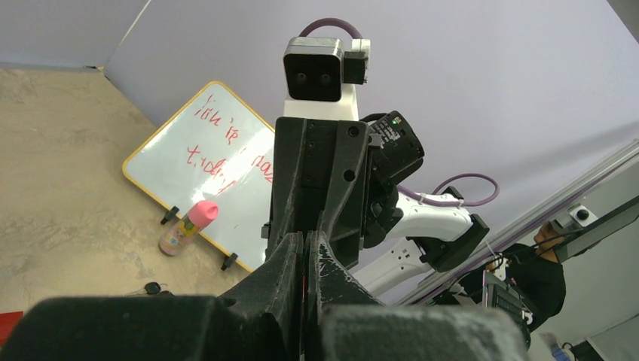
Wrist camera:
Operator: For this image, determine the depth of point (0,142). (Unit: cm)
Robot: 49.5 centimeters
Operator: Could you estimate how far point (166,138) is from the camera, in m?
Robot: 0.652 meters
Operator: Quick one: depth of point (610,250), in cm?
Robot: 227.9 centimeters
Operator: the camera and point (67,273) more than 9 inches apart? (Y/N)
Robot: Y
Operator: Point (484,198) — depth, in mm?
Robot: 818 millimeters
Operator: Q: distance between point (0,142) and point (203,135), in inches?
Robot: 12.2 inches
